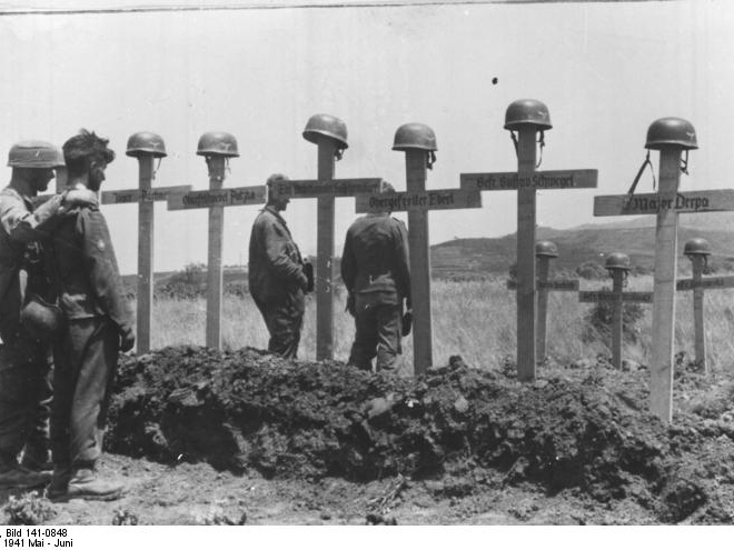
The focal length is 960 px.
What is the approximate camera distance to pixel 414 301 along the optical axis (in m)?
8.12

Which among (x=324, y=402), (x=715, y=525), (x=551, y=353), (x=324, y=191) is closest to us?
(x=715, y=525)

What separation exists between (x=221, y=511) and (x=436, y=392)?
5.51 ft

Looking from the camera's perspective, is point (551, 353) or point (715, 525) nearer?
point (715, 525)

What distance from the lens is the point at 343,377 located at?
23.6ft

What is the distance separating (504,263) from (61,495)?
19.4m

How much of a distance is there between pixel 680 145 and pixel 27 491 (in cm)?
502

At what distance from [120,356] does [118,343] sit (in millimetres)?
2035

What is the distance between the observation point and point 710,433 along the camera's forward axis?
6820mm

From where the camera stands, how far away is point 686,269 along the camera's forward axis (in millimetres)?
24637

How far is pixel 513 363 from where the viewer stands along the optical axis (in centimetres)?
1106

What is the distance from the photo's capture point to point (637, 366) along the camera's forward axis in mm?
11802

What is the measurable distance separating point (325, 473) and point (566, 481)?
160cm

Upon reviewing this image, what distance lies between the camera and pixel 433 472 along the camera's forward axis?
635 cm

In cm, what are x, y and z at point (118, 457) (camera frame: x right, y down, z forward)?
(-181, 133, 702)

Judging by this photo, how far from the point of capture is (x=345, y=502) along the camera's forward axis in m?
6.22

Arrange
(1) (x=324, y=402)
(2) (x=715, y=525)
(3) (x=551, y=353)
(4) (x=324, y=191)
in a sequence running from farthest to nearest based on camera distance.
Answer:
(3) (x=551, y=353), (4) (x=324, y=191), (1) (x=324, y=402), (2) (x=715, y=525)

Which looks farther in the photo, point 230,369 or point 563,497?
point 230,369

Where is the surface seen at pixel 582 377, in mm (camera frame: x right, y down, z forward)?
(2287, 1087, 10216)

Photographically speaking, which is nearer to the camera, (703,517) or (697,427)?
(703,517)

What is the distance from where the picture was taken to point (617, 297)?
1057 centimetres

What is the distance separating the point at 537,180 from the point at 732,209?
4.95 feet

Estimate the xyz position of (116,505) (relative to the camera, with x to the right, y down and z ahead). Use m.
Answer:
(-1.58, 1.45, 6.08)
